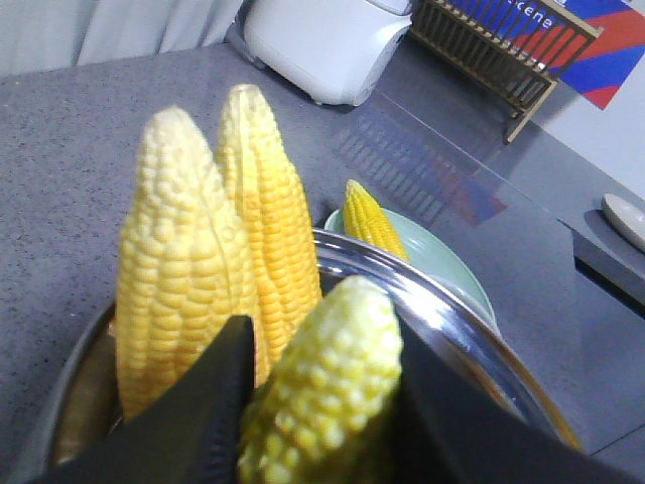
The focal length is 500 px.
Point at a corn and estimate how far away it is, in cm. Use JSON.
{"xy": [314, 424], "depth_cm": 8.4}
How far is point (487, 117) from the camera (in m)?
1.186
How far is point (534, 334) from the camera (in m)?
0.576
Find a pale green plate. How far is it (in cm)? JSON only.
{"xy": [430, 256], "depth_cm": 55.9}
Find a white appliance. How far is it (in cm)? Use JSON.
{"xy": [333, 47], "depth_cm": 68.6}
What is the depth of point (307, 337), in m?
0.089
